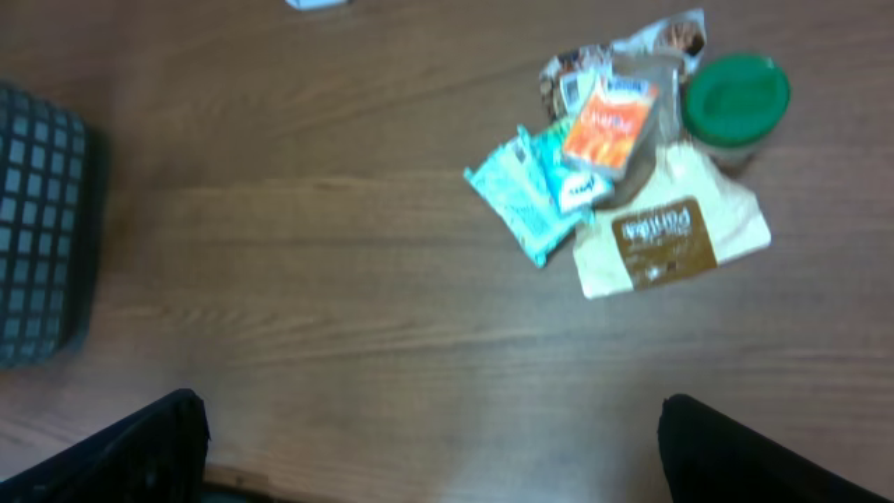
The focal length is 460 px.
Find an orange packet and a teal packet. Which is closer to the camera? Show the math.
Orange packet: pixel (609, 127), depth ≈ 34.7 cm
Teal packet: pixel (507, 182), depth ≈ 43.7 cm
Comparison: 34.7 < 43.7
Answer: orange packet
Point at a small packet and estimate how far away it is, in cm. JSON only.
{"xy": [690, 224], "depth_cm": 35.8}
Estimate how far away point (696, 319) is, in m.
0.386
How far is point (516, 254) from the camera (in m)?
0.448
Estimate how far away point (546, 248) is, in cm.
41.0
